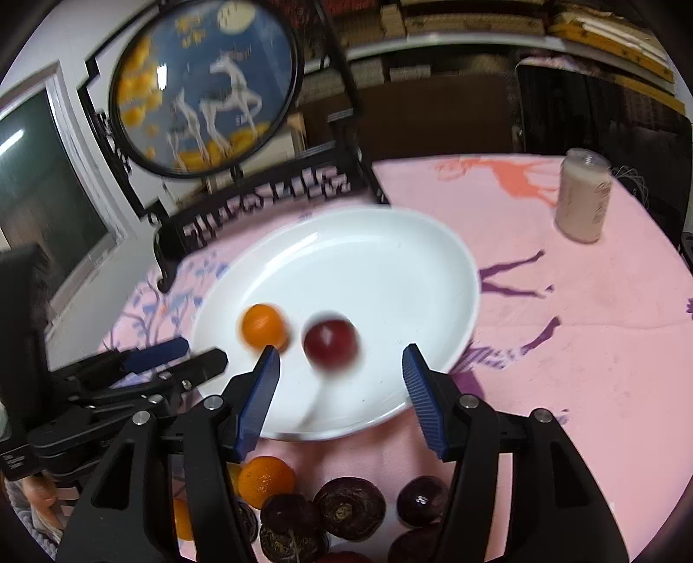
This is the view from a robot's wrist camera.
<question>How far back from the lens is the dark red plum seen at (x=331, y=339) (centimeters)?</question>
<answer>17.3cm or so.</answer>
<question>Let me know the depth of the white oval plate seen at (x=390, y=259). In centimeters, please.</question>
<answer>26.2cm from the camera.</answer>
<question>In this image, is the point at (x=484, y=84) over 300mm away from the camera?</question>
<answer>Yep</answer>
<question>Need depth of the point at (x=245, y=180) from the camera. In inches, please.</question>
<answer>Around 14.1in.</answer>
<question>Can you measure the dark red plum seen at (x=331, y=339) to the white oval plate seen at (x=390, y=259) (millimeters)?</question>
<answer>I'd say 121mm.</answer>
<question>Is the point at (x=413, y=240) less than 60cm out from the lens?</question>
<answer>Yep</answer>
